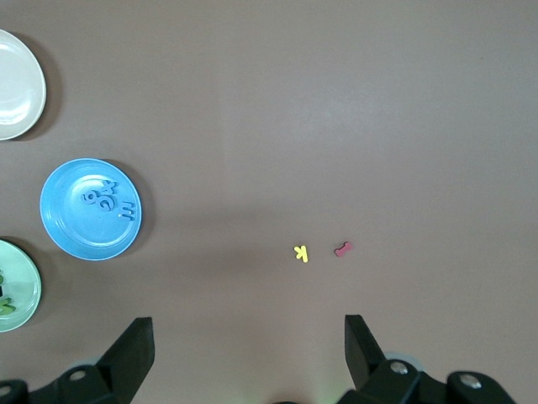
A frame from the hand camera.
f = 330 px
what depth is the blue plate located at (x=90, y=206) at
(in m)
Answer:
Around 0.63 metres.
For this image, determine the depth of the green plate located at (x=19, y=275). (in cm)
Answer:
That's 65 centimetres.
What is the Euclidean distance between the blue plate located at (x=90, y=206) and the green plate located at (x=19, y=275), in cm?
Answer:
The distance is about 21 centimetres.
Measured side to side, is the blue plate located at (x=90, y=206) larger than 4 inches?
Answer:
yes
